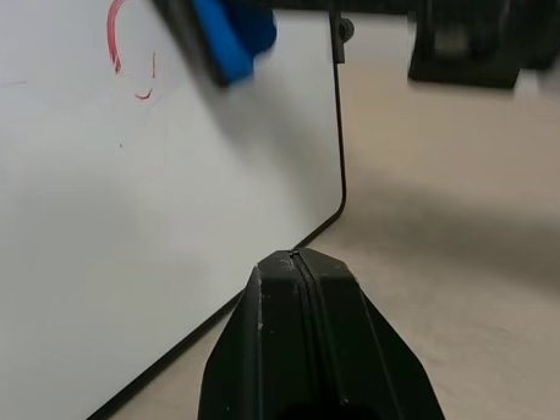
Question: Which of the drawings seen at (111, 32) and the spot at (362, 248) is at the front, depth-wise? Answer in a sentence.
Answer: Of the spot at (362, 248) and the drawings seen at (111, 32), the one nearer the lens is the drawings seen at (111, 32).

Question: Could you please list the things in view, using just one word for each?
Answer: Whiteboard, gripper, marks, wall

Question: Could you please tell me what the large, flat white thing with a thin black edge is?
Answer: A whiteboard

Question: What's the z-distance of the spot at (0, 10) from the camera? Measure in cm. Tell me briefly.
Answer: The spot at (0, 10) is at a depth of 12.1 cm.

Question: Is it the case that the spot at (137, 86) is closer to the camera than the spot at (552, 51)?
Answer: Nope.

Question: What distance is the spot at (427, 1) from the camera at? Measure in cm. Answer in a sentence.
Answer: In this image, the depth of the spot at (427, 1) is roughly 12.9 cm.

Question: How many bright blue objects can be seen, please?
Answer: There is one bright blue object.

